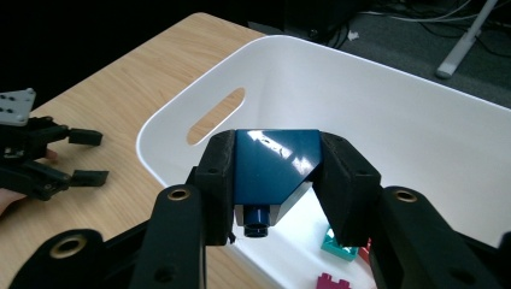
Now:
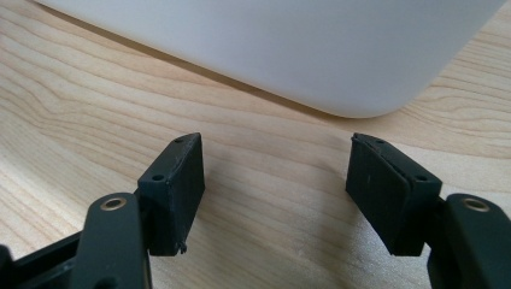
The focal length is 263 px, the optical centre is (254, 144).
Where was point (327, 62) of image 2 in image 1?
out of view
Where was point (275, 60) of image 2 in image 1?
out of view
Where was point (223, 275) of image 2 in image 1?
out of view
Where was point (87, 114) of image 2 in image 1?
out of view
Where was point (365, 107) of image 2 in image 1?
out of view
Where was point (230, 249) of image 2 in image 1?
out of view
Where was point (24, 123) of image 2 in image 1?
out of view
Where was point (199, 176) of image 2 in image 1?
on the gripper
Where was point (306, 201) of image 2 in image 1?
out of view
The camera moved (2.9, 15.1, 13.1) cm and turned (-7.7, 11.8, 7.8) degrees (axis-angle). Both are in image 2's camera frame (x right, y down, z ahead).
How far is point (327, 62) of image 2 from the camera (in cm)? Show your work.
In image 1: out of view, so can't triangulate
Estimated depth ≈ 8.9 cm
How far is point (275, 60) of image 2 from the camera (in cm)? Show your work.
In image 1: out of view, so can't triangulate
Estimated depth ≈ 9.8 cm
